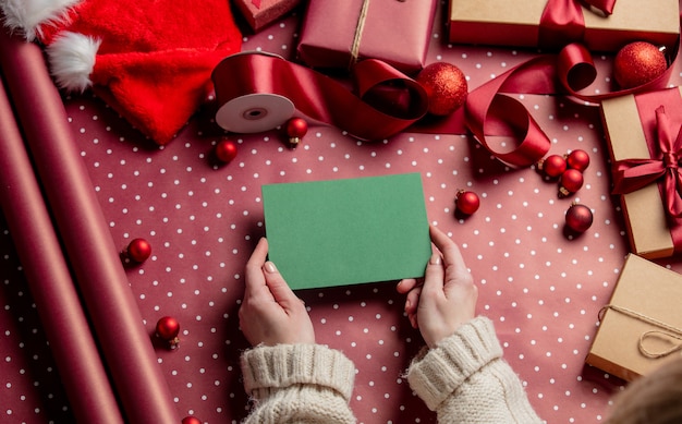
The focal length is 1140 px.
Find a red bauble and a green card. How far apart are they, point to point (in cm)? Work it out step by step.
Red bauble: pixel (443, 87), depth ≈ 130.5 cm
Green card: pixel (348, 230), depth ≈ 127.5 cm
Gap in the image plane ≈ 19.6 cm
Depth gap = 130.5 - 127.5 = 3.0 cm
Total distance = √(gap in the image plane² + depth gap²) = √(19.6² + 3.0²) = 19.8 cm
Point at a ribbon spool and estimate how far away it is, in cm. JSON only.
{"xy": [247, 104], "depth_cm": 128.5}
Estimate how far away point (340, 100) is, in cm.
133.6
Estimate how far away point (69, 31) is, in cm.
128.9
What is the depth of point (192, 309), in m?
1.282
